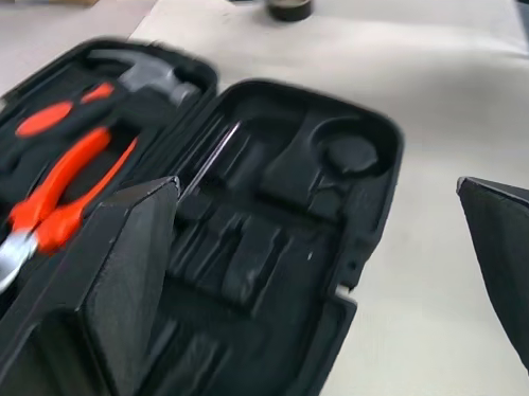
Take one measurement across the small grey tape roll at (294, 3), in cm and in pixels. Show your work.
Physical span ≈ 4.8 cm
Edge pixels: (265, 3), (313, 3)
Apparent span = 313 - 265 = 48 px
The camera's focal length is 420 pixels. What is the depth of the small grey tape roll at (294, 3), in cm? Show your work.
Depth = focal length × physical span / apparent span = 420 × 4.8 / 48 = 42.0 cm
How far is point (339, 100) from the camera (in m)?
0.301
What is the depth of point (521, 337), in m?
0.077
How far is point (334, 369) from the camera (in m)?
0.214
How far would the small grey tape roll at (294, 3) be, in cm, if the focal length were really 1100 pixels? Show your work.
Depth = focal length × physical span / apparent span = 1100 × 4.8 / 48 = 110.0 cm
